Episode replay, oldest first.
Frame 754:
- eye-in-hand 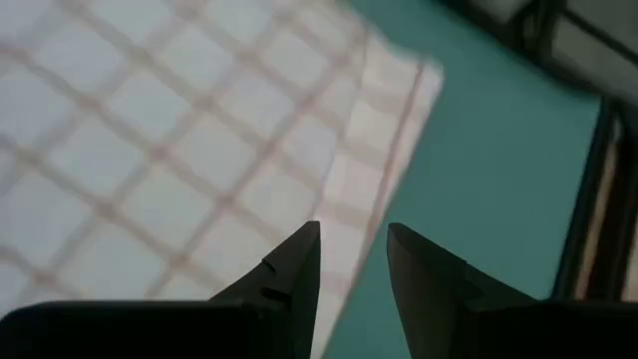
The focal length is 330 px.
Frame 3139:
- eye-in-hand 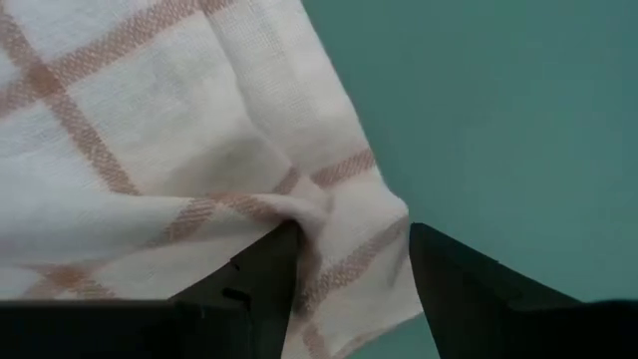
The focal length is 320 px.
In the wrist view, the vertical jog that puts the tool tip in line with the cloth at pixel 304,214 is 7 millimeters up.
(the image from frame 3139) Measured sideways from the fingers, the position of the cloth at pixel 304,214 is 16 millimeters to the left.
